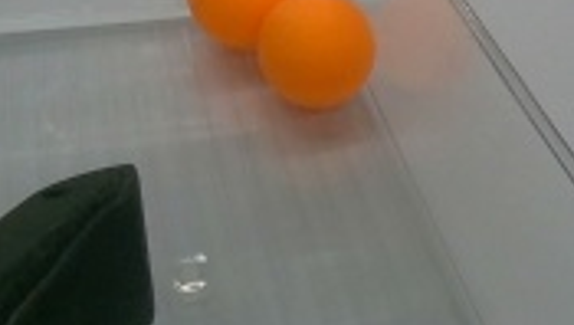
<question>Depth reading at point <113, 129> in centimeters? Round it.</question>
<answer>Maybe 25 cm.</answer>
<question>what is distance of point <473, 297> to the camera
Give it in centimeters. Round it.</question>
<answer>That's 21 cm.</answer>
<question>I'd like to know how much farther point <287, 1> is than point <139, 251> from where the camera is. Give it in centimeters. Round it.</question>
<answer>Roughly 15 cm.</answer>
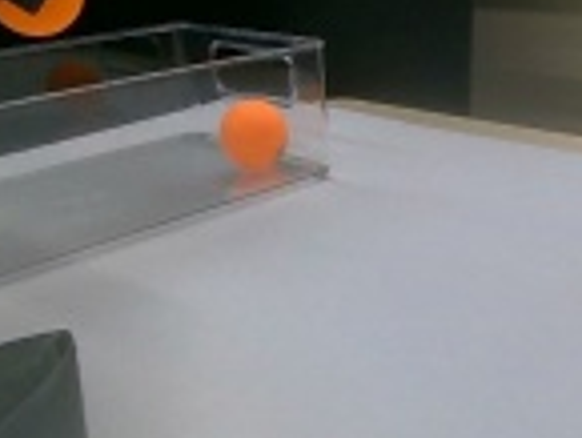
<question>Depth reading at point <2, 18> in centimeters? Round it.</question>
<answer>Maybe 39 cm.</answer>
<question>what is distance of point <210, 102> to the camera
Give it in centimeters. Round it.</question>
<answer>That's 46 cm.</answer>
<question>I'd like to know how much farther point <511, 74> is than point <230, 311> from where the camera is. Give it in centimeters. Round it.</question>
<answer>Roughly 157 cm.</answer>
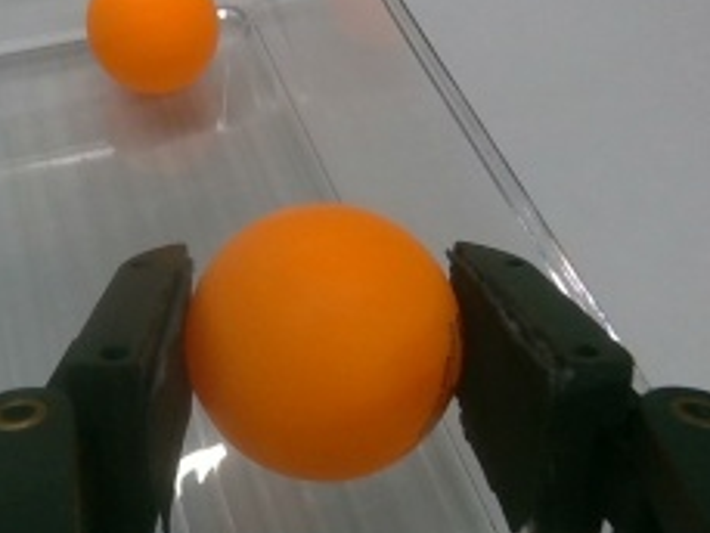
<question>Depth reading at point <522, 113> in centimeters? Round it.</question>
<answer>Maybe 24 cm.</answer>
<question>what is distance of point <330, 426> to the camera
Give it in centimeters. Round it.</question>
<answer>That's 8 cm.</answer>
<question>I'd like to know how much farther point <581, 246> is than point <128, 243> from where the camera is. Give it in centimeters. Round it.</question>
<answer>Roughly 3 cm.</answer>
